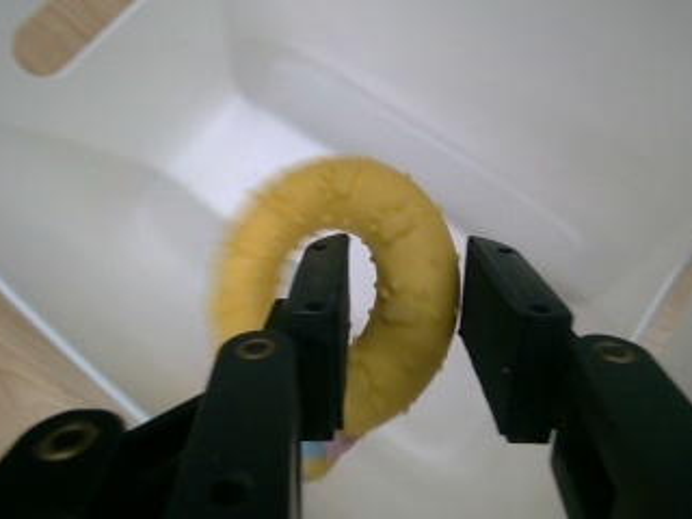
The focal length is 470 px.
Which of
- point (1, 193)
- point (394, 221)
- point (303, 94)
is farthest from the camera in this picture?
point (303, 94)

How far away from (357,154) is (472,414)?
155mm

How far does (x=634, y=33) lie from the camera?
15.1 centimetres

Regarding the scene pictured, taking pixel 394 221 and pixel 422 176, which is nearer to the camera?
pixel 394 221

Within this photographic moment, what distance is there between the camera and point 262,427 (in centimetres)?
5.5

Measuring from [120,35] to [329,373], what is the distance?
215 millimetres

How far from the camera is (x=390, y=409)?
3.68 inches

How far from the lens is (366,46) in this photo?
255mm

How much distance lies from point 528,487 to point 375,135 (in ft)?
0.665

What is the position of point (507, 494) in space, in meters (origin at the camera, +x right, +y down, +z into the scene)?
(0.076, 0.111, 0.217)

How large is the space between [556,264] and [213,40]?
0.223 meters

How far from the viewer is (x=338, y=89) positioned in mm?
286

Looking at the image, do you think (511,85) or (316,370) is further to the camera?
(511,85)

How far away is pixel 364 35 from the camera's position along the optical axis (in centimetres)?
24.9

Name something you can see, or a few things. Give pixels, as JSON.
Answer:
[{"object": "yellow ring", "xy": [388, 282]}]

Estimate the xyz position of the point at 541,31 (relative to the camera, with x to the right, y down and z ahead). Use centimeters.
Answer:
(7.5, -8.7, 17.5)

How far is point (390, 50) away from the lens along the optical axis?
246mm

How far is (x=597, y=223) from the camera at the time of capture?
23.7cm
